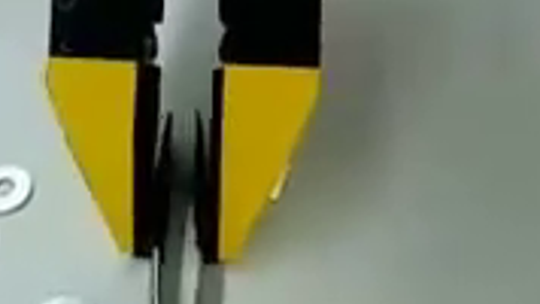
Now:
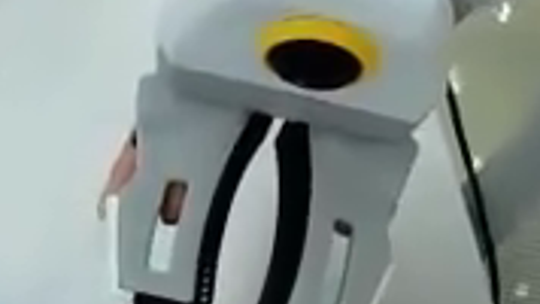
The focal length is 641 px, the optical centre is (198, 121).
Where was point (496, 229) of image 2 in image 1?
out of view
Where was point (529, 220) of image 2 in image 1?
out of view
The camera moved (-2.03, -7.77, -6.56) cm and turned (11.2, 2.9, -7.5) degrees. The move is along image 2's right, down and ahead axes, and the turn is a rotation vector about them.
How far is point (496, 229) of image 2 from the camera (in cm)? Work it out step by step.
Match in image 1: out of view, so can't triangulate
Estimated depth ~ 35.9 cm
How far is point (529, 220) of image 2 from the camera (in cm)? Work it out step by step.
Match in image 1: out of view, so can't triangulate
Estimated depth ~ 34.0 cm
